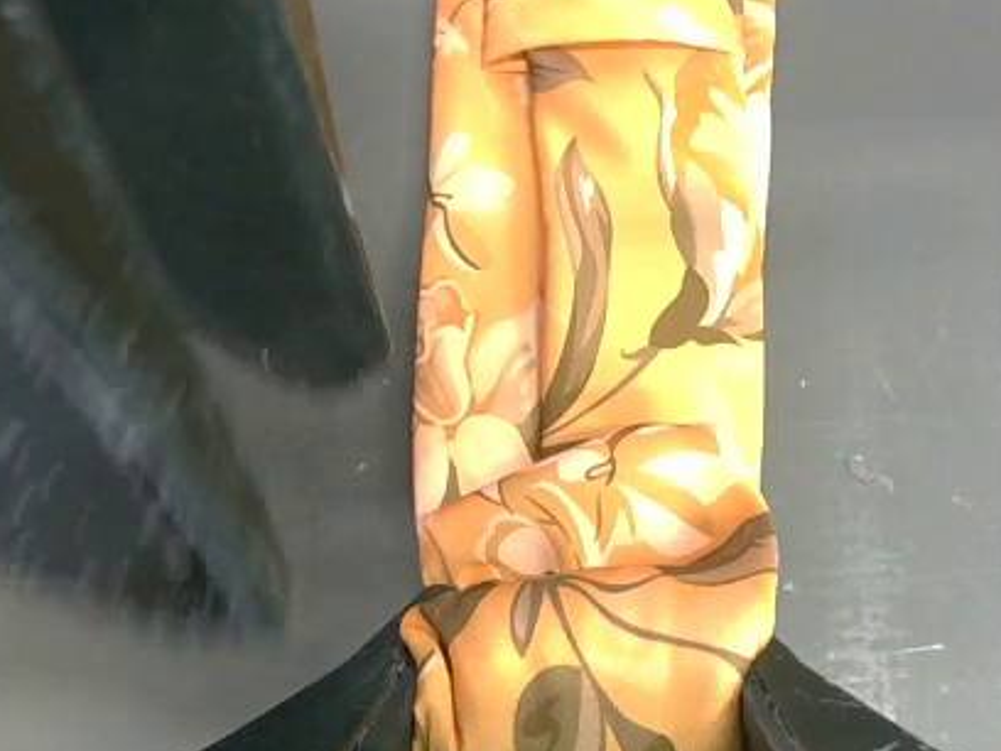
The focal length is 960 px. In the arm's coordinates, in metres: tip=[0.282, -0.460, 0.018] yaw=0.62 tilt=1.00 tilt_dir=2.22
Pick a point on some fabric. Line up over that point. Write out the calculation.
Fabric: pixel (594, 521)
Where the gripper would land: (578, 610)
Error right in the image ≈ 0.004 m
Error up in the image ≈ 0.012 m
Image right, in the arm's axes = (cos(yaw), sin(yaw)) = (cos(0.62), sin(0.62)) = (0.814, 0.581)
Image up, in the arm's axes = (-sin(yaw), cos(yaw)) = (-0.581, 0.814)
Move = error right × image right + error up × image up = 0.004 × (0.814, 0.581) + 0.012 × (-0.581, 0.814) = (-0.004, 0.012) m
Goal = tip + move = (0.282, -0.460) + (-0.004, 0.012) = (0.278, -0.448) m
Distance to move = √((-0.004)² + 0.012²) = 0.013 m
Lined up already (within 0.02 m)? 0.013 < 0.02, so yes
